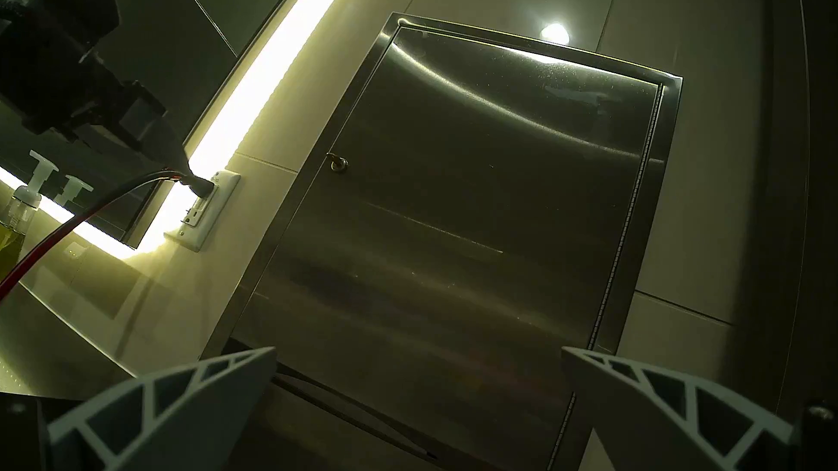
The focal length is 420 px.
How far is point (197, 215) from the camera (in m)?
0.56
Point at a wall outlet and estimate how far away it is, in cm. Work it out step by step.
Pixel: (192, 233)
Edges: (181, 244), (223, 170)
Size in pixels = √((223 − 181)² + (244 − 170)²) = 85 px
Actual size ≈ 11.9 cm
Depth = focal length × actual size / size in pixels = 420 × 11.9 / 85 = 58.8 cm
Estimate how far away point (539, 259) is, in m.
0.47
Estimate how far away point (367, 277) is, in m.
0.49
